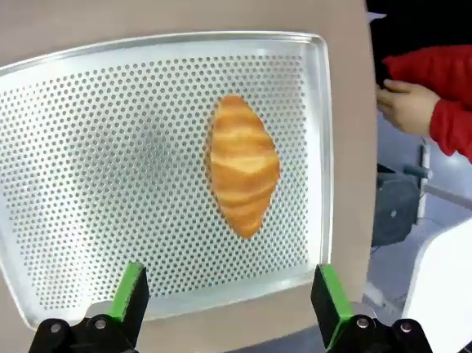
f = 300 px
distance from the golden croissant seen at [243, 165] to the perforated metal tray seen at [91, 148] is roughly 15 centimeters
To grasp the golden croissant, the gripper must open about 7 centimeters.
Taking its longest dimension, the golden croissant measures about 14 centimeters.
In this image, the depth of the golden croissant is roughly 27 centimeters.
